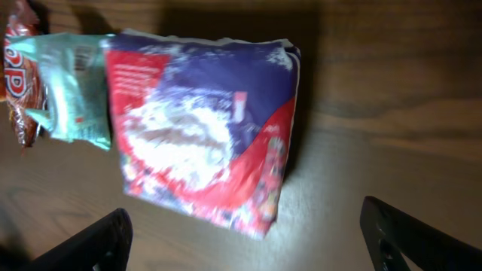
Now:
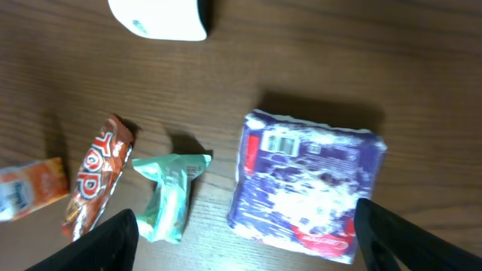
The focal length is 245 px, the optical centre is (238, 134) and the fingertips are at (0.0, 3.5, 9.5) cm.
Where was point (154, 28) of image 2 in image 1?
out of view
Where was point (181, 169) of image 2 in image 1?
[67, 48]
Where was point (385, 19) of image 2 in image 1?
out of view
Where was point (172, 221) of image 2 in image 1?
[70, 116]
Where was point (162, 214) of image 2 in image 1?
[52, 106]
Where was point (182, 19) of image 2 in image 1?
out of view
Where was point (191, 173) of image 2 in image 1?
[82, 54]
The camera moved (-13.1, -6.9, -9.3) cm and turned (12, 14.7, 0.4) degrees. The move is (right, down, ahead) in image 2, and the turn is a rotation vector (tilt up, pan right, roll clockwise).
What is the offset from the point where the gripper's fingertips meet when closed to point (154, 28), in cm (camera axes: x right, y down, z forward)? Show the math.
Same point in image 1: out of view, so can't triangulate
Estimated depth ≈ 24.4 cm
Right of the camera = (x − centre x) × depth ÷ focal length = (154 − 238) × 24.4 ÷ 245 = -8.4 cm
Down from the camera = (y − centre y) × depth ÷ focal length = (28 − 134) × 24.4 ÷ 245 = -10.6 cm
From the fingertips = (right, down, depth) − fingertips = (-8.4, -10.6, 24.4) − (0.0, 3.5, 9.5) = (-8.4, -14.1, 14.9) cm
Between the fingers? no
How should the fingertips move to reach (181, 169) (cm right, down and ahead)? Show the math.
Same point in image 1: (67, 48)
Lens distortion: small
Without the rotation = (67, 48) rotated by (-12, -14.7, -0.4) degrees = (-35, 90)
Disparity in x = -35 − 181 = -216 px
Pixels from centre = -35 − 238 = -273 px
Depth = (focal length × move right − pixels from centre × move ahead) ÷ disparity = (245 × (-13.1) − (-273) × (-9.3)) ÷ (-216) = (-3209.5 − 2538.9) ÷ (-216) = -5748.4 ÷ (-216) = 26.6 cm
Right of the camera = (x − centre x) × depth ÷ focal length = (181 − 238) × 26.6 ÷ 245 = -6.2 cm
Down from the camera = (y − centre y) × depth ÷ focal length = (169 − 134) × 26.6 ÷ 245 = 3.8 cm
From the fingertips = (right, down, depth) − fingertips = (-6.2, 3.8, 26.6) − (0.0, 3.5, 9.5) = (-6.2, 0.3, 17.1) cm
Between the fingers? no
